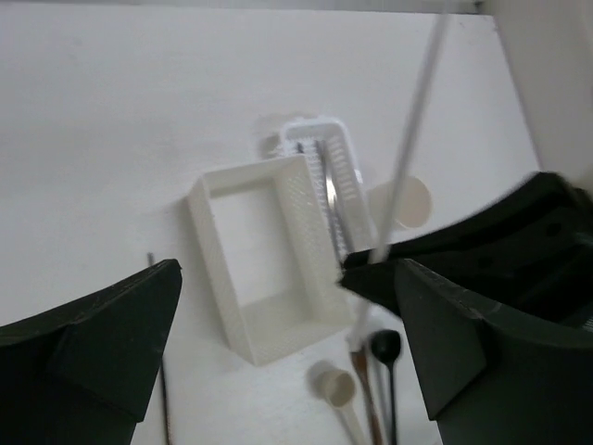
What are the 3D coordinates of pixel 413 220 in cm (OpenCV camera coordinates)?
(16.3, -1.1, 51.6)

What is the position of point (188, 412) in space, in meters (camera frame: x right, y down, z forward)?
(-0.125, 0.208, 0.406)

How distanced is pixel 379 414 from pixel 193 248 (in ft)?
1.137

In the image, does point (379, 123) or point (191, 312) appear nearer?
point (191, 312)

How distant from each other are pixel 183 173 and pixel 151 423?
0.282 meters

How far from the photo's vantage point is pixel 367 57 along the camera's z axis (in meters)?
0.593

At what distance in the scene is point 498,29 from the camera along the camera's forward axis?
758mm

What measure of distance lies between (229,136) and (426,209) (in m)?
0.285

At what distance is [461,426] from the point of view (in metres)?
0.091

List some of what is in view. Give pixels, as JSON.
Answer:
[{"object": "beige cup", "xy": [403, 202]}]

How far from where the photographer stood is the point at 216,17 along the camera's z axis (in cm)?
48.7

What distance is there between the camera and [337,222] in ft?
1.703

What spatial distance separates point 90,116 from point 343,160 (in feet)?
1.043

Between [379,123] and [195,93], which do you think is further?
[379,123]

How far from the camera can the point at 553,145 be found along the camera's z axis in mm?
729

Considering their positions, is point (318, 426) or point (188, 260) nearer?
point (188, 260)

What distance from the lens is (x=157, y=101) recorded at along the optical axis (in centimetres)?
43.8

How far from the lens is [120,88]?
1.385ft
